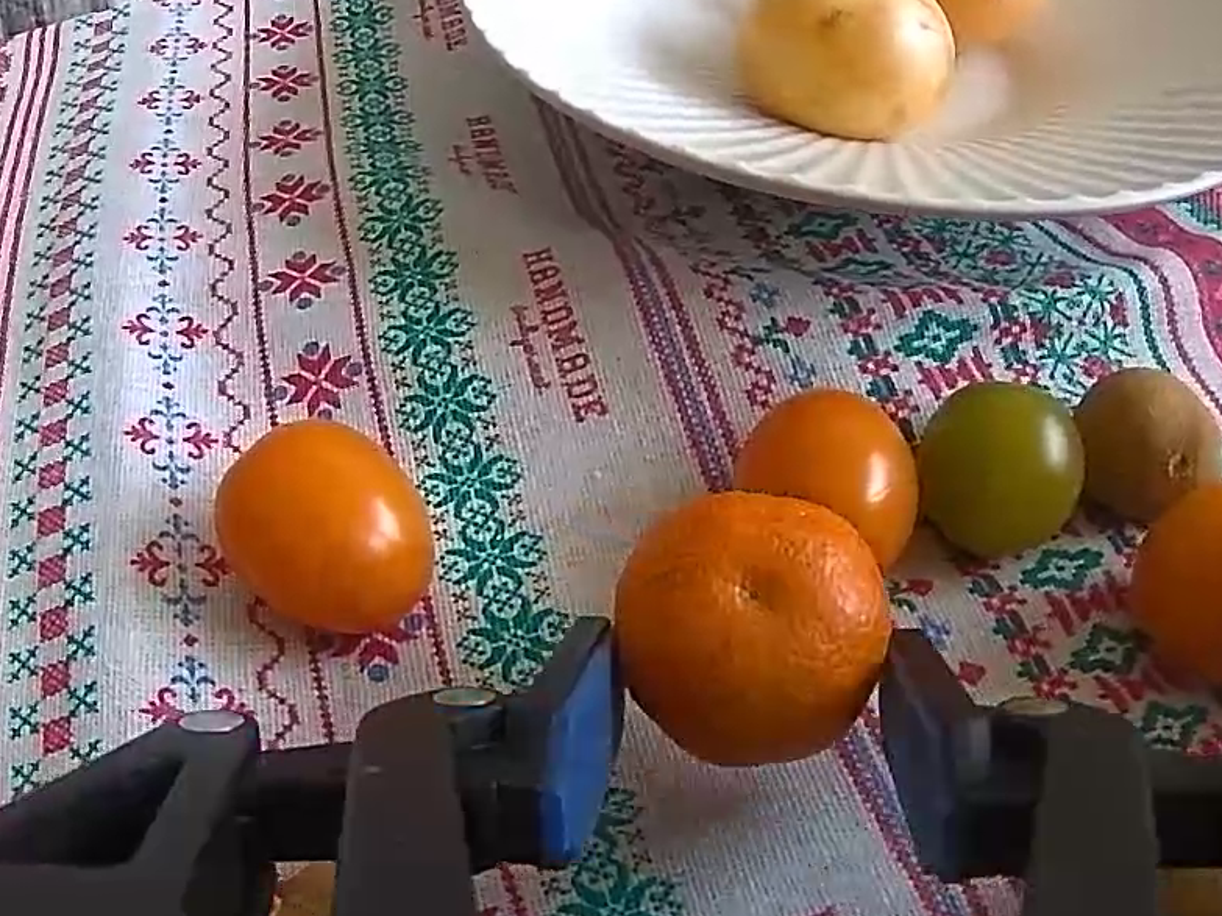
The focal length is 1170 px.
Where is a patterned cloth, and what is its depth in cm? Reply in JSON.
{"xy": [2, 331], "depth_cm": 22.2}
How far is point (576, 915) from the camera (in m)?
0.154
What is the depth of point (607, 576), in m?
0.197
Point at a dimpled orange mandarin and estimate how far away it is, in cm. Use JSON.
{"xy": [754, 623], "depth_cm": 13.8}
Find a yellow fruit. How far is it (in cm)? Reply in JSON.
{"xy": [846, 44], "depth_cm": 24.8}
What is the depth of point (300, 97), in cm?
28.7
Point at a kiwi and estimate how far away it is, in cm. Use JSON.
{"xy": [1150, 440], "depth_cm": 19.8}
